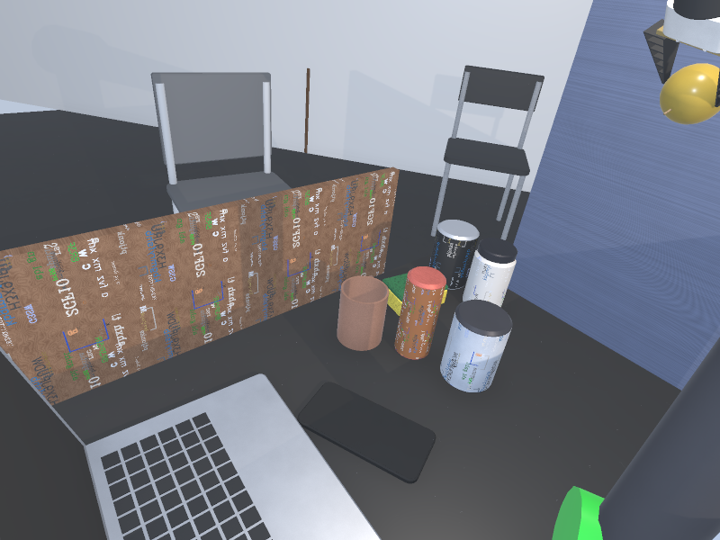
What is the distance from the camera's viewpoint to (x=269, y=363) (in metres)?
0.62

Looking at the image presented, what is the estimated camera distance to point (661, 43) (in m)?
0.54

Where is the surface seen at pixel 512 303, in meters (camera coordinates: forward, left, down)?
(0.797, -0.273, 0.060)

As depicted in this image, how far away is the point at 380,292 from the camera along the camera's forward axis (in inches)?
26.21

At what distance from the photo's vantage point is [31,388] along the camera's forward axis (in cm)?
39.7

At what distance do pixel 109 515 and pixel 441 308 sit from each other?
53.7cm

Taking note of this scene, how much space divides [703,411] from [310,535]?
0.34m

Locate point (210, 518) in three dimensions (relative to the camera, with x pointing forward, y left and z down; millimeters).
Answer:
(425, 143, 238)

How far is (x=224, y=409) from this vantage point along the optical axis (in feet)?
1.75

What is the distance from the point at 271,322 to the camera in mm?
690

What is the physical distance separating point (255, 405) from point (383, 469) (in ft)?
0.56

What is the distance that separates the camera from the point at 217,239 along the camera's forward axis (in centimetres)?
76.2

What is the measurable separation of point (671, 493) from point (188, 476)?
0.42 metres

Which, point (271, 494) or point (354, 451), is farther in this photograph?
point (354, 451)

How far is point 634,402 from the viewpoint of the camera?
623mm

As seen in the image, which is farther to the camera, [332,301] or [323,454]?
[332,301]
